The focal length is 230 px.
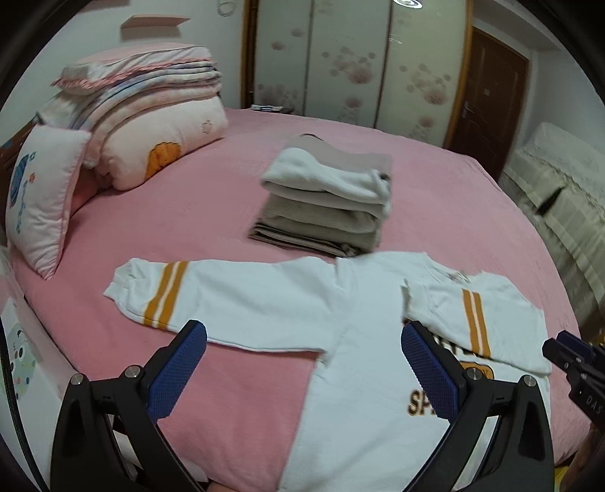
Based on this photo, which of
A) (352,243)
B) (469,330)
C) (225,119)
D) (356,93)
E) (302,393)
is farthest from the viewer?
(356,93)

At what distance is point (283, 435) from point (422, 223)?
561mm

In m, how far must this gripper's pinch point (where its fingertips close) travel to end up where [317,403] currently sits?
0.185

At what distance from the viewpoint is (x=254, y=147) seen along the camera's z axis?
0.888 meters

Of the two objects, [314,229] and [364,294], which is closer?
[364,294]

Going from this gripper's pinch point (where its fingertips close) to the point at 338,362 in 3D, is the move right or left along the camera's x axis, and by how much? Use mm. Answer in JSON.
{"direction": "right", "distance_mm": 50}

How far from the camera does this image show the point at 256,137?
1008 mm

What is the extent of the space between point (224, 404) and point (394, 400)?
0.218 meters

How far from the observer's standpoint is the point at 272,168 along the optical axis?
39.7cm

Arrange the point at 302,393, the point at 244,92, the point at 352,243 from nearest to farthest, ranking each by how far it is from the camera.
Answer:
the point at 302,393 < the point at 352,243 < the point at 244,92

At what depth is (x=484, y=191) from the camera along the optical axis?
79.7cm

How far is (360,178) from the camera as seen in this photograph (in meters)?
0.382

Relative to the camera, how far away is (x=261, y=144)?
3.022 feet

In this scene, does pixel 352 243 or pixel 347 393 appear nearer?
pixel 347 393

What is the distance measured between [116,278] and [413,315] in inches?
20.68

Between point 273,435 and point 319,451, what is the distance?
5.8cm

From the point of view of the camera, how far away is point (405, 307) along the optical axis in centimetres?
35.2

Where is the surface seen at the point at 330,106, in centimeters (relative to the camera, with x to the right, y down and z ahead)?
(28.5, -146.1, 191.2)

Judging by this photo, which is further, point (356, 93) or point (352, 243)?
point (356, 93)

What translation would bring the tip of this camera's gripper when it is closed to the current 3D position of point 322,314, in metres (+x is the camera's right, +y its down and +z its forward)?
(0.031, 0.050, 0.206)

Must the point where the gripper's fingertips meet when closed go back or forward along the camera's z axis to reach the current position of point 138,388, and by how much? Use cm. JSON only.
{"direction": "back", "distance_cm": 7.4}

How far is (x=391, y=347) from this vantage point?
30.2cm

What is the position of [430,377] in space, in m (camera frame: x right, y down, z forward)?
(0.053, 0.050, 0.076)

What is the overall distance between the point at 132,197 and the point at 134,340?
0.498m

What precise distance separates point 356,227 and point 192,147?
785 mm

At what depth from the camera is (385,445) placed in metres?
0.201

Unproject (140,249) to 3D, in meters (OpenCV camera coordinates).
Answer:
(-0.344, -0.015, 0.411)
